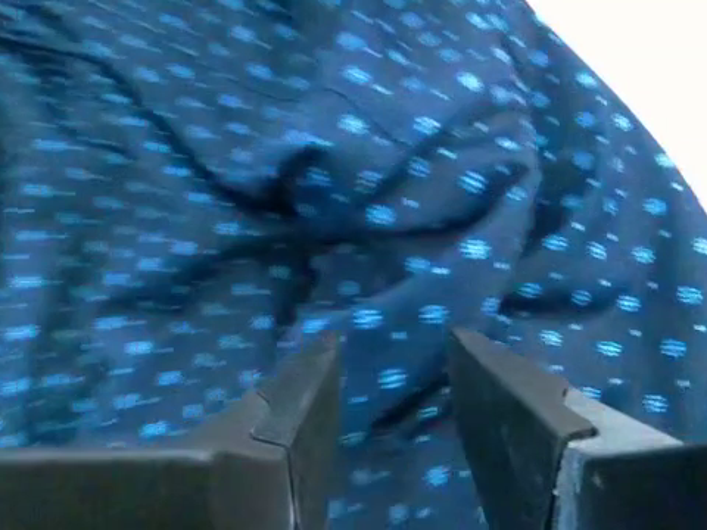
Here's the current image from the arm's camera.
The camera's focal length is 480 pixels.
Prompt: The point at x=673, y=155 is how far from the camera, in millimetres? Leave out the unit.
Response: 156

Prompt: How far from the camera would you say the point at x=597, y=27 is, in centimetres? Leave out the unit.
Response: 17.0

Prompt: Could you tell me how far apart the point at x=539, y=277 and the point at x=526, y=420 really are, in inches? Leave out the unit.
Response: 3.5

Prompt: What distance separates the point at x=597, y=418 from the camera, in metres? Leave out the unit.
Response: 0.064

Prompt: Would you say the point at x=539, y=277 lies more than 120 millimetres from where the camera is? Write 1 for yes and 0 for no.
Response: 1

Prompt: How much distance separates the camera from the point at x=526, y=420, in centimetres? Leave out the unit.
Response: 6.8

